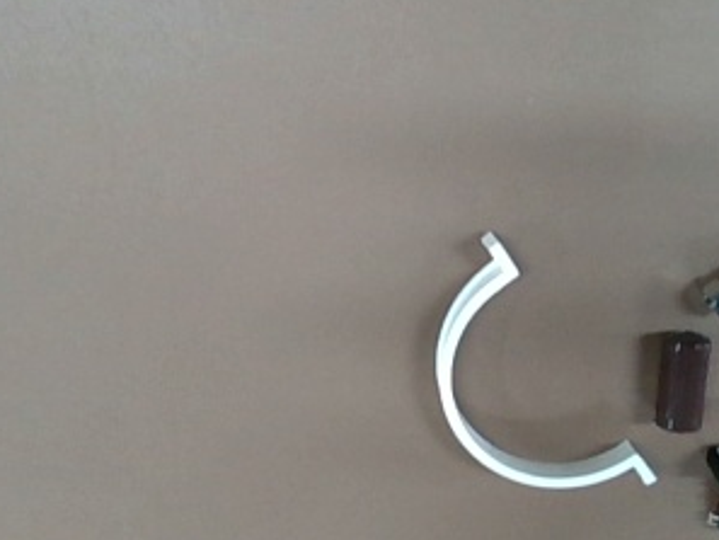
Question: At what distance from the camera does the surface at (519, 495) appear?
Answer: Roughly 25.1 in from the viewpoint.

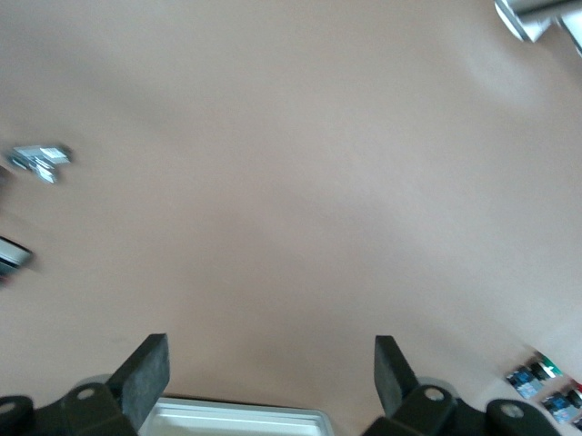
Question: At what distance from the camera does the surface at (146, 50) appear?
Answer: Roughly 15.1 in from the viewpoint.

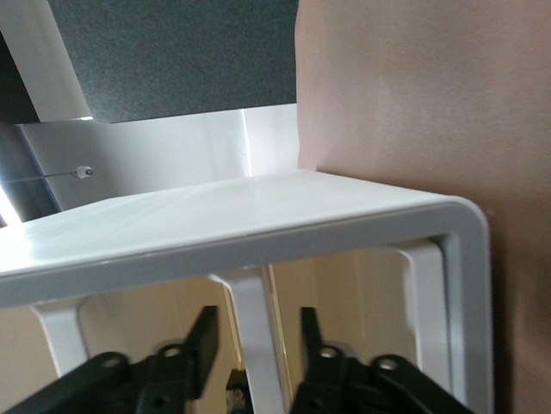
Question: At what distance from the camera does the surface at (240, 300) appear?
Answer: Roughly 4.6 in from the viewpoint.

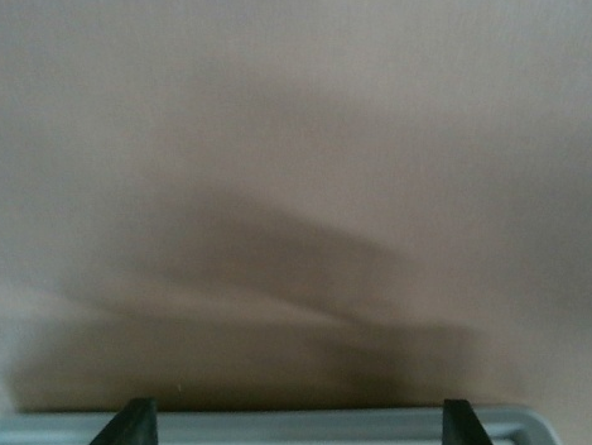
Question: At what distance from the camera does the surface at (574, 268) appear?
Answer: Roughly 7.6 in from the viewpoint.

